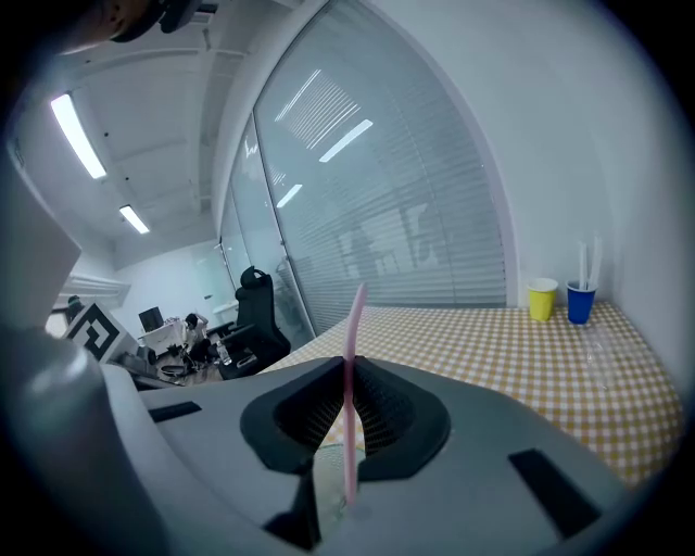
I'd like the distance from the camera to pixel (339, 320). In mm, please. Maybe 897 millimetres.
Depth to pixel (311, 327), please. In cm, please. It's 113.8 centimetres away.
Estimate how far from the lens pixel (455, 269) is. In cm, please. The depth is 41.3 centimetres.
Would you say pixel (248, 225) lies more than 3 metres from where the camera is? no
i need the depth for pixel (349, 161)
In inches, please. Somewhere near 20.5 inches.
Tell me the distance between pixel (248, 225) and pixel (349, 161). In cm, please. It's about 142.2 centimetres.
